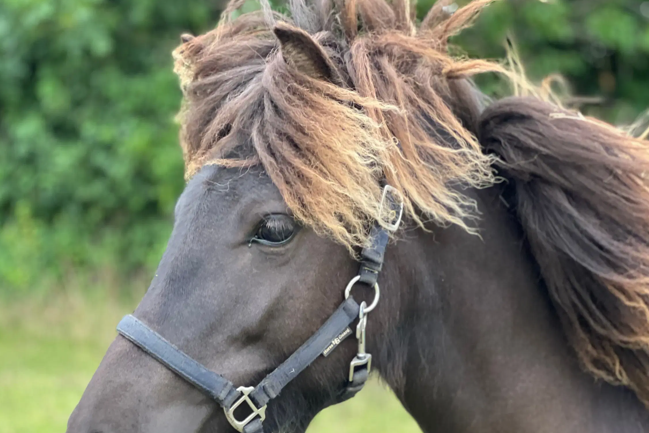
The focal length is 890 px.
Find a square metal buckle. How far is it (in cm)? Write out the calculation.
Position in the image: (252, 408)
Opposite edges: (235, 429), (254, 388)
Apparent span = √((254 − 235)² + (429 − 388)²) = 45 px
True span ≈ 3.8 cm
Distance = focal length × true span ÷ apparent span = 890 × 3.8 ÷ 45 = 75.2 cm
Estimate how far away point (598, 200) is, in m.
0.786
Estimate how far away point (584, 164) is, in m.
0.788
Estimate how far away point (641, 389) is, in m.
0.798
